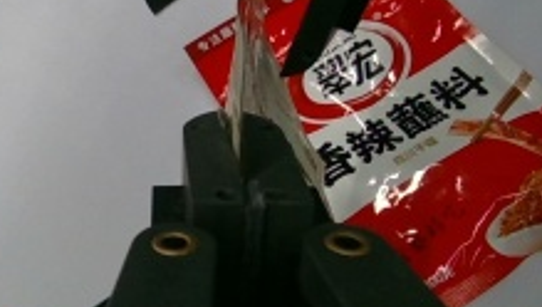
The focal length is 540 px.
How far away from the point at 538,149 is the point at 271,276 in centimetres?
25.9

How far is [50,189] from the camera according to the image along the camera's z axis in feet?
1.188

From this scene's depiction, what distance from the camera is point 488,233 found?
29.3cm

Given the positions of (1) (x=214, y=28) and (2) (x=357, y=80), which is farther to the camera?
(1) (x=214, y=28)

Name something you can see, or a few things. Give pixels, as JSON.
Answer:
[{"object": "packet", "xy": [253, 16]}]

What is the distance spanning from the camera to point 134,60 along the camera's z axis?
39.0 centimetres

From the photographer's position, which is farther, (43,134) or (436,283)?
(43,134)

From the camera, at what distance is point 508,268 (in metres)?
0.295

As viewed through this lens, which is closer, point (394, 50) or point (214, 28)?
point (394, 50)

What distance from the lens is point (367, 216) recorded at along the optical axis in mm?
306

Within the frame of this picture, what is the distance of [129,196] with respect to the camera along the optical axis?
34.9 centimetres

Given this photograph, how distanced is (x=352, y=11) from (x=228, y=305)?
3.76 inches

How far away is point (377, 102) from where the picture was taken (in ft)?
1.119

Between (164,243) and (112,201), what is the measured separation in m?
0.293

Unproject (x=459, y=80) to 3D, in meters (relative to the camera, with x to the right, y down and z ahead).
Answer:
(0.106, -0.043, 0.334)

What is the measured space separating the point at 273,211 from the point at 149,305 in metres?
0.026

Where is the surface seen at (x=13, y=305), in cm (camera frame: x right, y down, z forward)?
(-16.9, 10.1, 33.5)

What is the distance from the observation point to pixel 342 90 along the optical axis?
13.71 inches
